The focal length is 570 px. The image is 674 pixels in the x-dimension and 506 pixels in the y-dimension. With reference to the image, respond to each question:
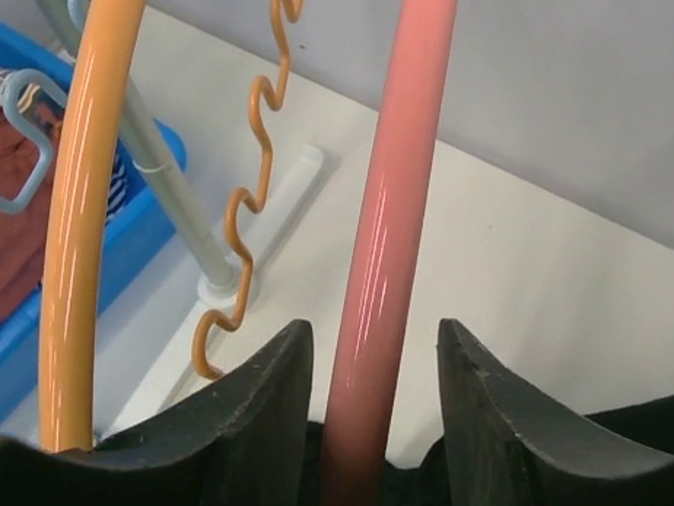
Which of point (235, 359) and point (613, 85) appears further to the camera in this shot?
point (235, 359)

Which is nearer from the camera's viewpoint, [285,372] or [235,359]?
[285,372]

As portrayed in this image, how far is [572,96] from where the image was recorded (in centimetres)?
51.7

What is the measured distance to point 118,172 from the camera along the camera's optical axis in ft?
2.027

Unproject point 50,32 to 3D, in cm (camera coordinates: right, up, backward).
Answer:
(-38.2, 29.5, -79.3)

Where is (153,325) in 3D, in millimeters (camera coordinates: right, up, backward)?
(-182, -73, -591)

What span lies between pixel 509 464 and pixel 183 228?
406 millimetres

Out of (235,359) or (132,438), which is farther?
(235,359)

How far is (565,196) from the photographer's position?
2.090 ft

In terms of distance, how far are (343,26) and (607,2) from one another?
11.12 inches

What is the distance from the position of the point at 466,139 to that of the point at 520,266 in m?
0.163

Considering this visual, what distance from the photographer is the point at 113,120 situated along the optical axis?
121mm

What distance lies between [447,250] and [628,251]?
20.1 cm

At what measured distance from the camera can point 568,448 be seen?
68 millimetres

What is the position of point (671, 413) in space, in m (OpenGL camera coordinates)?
(0.196, -0.094, -0.318)

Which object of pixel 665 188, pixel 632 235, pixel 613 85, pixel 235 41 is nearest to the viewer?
pixel 613 85

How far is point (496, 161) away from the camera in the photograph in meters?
0.655

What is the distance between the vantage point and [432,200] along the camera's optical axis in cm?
63.6

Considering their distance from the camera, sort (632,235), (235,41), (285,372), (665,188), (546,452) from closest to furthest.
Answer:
1. (546,452)
2. (285,372)
3. (665,188)
4. (632,235)
5. (235,41)

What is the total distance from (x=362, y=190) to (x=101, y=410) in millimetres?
345

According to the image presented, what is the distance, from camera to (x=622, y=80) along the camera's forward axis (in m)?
0.473

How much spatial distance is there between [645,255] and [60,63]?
632 mm

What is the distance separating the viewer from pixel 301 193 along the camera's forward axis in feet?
2.041
